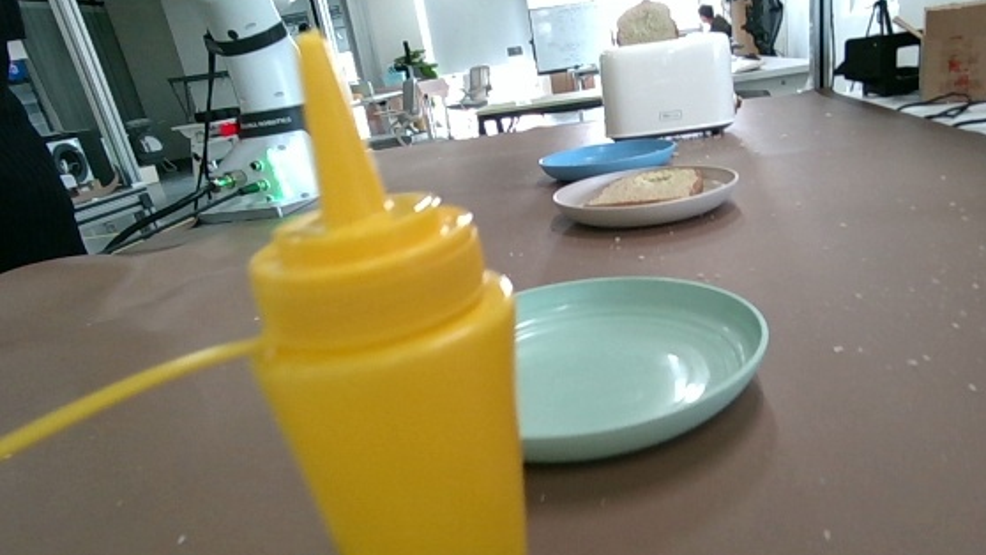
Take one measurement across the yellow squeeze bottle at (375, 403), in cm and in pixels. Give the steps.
Physical size ≈ 3.8 cm
Opposite edges: (280, 420), (513, 380)
Size in the image = √((513 − 280)² + (420 − 380)²) = 236 px
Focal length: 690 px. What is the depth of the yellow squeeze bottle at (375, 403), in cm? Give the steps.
Distance from the camera = focal length × physical size ÷ size in the image = 690 × 3.8 ÷ 236 = 11.1 cm
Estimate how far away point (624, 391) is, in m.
0.353
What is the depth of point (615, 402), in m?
0.343
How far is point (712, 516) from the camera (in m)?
0.262
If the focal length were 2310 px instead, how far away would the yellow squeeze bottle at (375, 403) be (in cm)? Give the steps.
Distance from the camera = focal length × physical size ÷ size in the image = 2310 × 3.8 ÷ 236 = 37.2 cm
